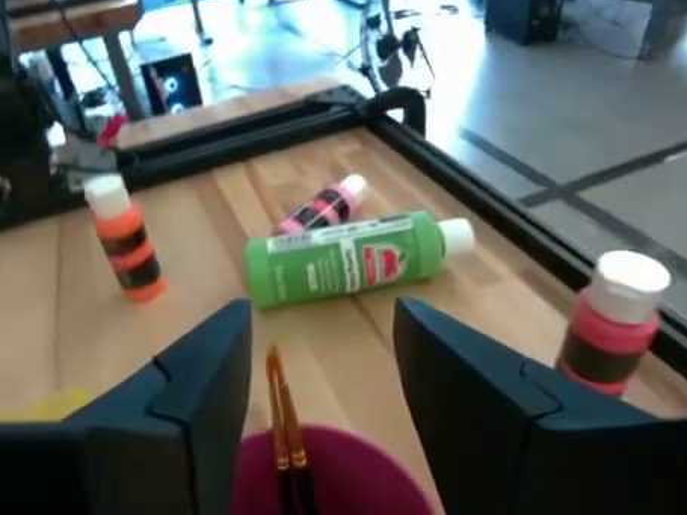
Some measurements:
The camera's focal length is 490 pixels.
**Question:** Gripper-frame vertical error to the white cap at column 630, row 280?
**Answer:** Down by 3.5 cm

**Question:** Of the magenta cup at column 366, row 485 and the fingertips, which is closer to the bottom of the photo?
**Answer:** The magenta cup at column 366, row 485

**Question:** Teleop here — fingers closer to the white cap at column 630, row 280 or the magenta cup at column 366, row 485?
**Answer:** The magenta cup

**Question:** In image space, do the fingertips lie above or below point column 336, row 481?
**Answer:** Above

